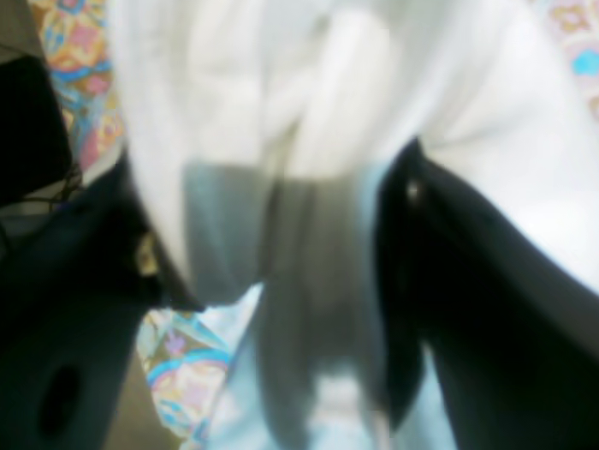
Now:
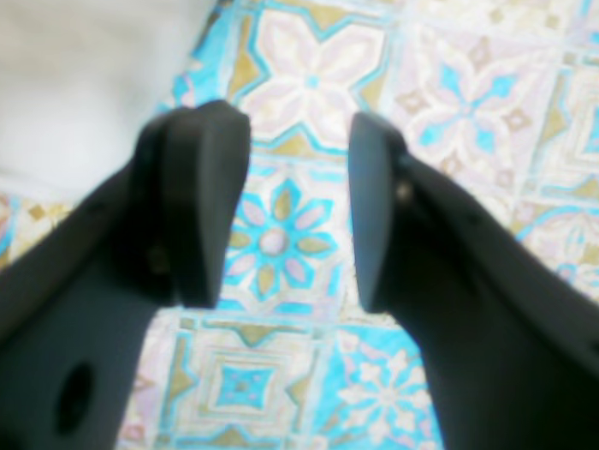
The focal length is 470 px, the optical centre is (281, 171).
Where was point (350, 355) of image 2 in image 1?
out of view
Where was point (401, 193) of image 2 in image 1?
on the gripper
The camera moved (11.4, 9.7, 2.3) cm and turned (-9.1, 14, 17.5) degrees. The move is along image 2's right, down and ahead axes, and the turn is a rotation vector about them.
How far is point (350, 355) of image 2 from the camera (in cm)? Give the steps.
In image 1: out of view, so can't triangulate
Depth ≈ 27.8 cm
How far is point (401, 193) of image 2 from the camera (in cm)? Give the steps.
In image 1: it moves with the camera, so can't triangulate
Depth ≈ 8.9 cm
